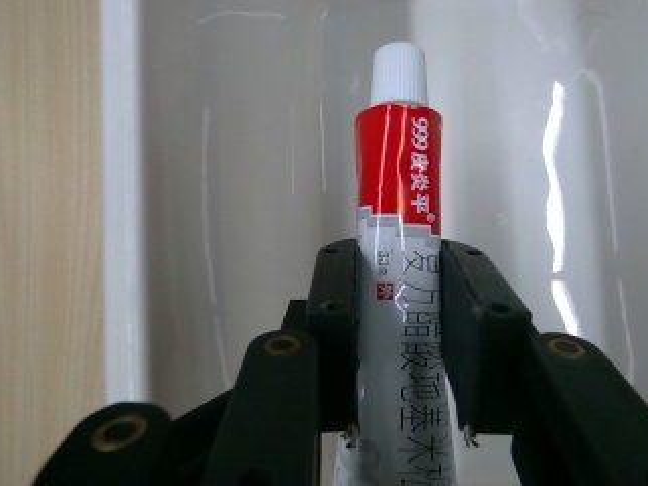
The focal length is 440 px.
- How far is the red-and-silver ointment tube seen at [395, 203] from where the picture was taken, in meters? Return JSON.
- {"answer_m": 0.099}
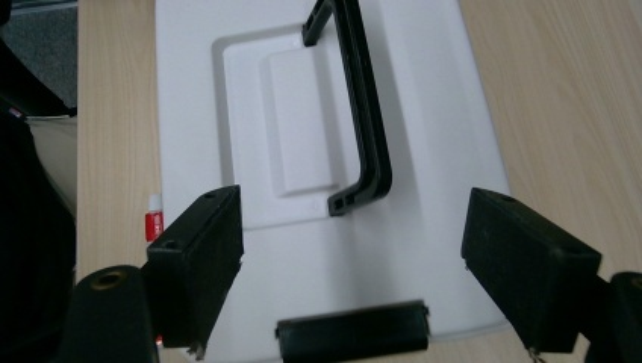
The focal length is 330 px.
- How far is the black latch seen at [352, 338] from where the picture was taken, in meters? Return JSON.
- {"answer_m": 0.149}
